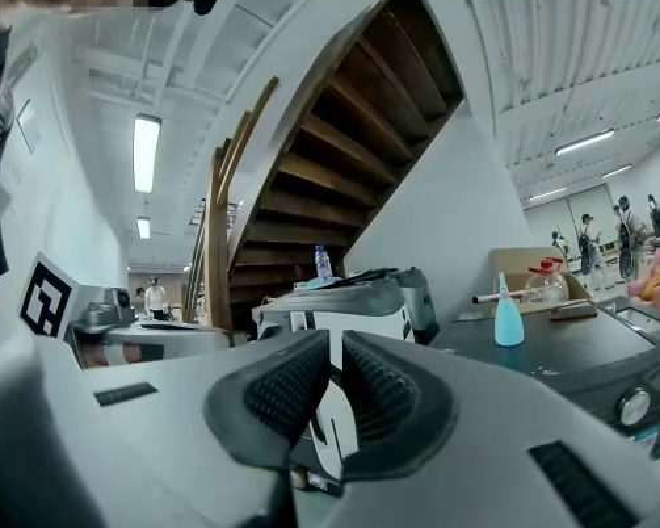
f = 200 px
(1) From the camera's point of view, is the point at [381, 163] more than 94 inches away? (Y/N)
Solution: N
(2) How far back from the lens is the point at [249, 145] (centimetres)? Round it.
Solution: 145 centimetres
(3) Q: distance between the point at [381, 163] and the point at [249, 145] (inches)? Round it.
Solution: 46 inches
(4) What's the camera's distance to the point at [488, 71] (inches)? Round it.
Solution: 31 inches
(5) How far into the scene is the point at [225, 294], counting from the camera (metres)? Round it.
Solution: 1.44 metres
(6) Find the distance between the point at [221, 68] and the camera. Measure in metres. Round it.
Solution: 0.92 metres
